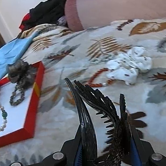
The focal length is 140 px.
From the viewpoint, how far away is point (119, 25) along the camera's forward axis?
53.7 centimetres

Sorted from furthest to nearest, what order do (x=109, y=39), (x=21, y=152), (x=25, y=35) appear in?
1. (x=25, y=35)
2. (x=109, y=39)
3. (x=21, y=152)

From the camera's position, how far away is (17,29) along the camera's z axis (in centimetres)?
125.2

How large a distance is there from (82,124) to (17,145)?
0.215 meters

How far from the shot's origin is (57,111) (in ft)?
0.934

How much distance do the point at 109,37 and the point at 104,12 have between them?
22.9cm

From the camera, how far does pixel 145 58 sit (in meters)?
0.269

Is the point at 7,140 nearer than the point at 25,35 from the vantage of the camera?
Yes

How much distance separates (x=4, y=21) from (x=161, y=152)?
1.583 m

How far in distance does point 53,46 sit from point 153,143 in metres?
0.548

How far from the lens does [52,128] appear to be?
0.828ft

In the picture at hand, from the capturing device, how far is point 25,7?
1046mm

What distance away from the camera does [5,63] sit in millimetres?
667

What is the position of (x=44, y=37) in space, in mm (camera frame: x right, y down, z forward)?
(-206, -238, 716)

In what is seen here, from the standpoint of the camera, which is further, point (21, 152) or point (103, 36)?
point (103, 36)

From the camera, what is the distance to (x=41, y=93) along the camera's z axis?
1.173 ft

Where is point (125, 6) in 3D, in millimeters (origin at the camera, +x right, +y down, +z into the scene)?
(175, -343, 552)

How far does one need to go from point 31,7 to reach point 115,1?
0.788 m

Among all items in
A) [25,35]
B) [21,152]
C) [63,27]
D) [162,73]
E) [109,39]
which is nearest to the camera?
[21,152]

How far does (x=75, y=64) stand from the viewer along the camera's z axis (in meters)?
0.395

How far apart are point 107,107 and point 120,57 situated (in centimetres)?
21.9

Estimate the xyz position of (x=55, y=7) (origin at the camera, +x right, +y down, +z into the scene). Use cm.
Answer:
(-18.5, -47.2, 80.1)

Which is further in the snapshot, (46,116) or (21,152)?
(46,116)
